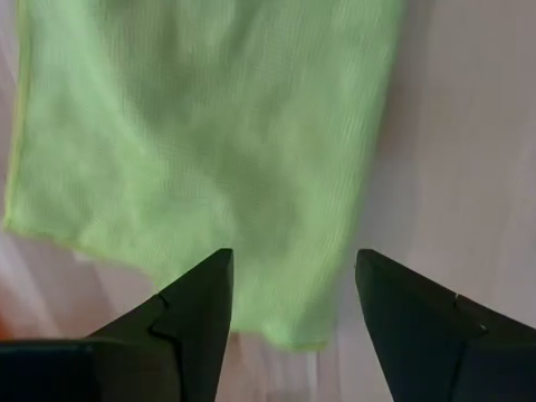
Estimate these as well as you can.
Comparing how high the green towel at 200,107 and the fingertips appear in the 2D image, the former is higher.
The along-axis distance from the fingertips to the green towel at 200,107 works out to 7 cm.
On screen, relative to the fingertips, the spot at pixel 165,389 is lower.
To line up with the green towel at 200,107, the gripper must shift left.
